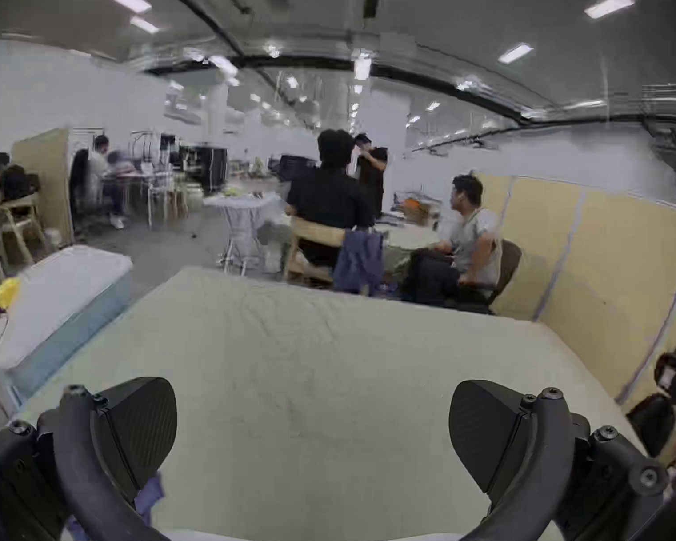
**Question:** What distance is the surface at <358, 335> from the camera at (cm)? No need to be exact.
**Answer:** 86 centimeters

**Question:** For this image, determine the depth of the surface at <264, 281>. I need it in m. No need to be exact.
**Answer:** 1.05 meters

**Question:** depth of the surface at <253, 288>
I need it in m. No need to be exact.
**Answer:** 0.98 meters

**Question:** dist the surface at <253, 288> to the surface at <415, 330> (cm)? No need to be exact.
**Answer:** 67 centimeters

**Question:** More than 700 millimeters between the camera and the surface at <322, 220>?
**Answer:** Yes

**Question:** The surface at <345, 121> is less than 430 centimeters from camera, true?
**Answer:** No

